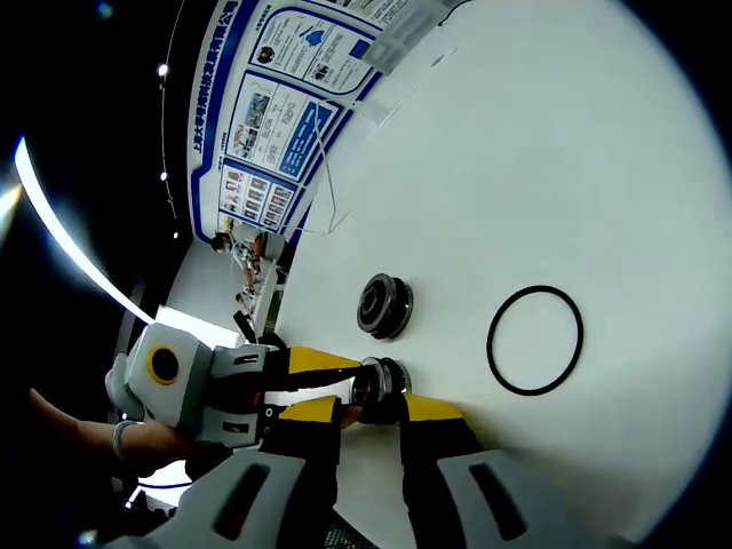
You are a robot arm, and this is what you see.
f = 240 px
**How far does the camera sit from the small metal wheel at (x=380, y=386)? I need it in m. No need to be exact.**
0.12 m

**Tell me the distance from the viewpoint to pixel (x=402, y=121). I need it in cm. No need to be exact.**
32 cm

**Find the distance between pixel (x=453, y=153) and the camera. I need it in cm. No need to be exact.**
17 cm

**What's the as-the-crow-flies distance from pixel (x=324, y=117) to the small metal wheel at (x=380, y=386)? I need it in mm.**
2456 mm

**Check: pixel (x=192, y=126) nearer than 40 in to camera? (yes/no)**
no

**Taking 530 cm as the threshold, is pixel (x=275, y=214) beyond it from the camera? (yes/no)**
no

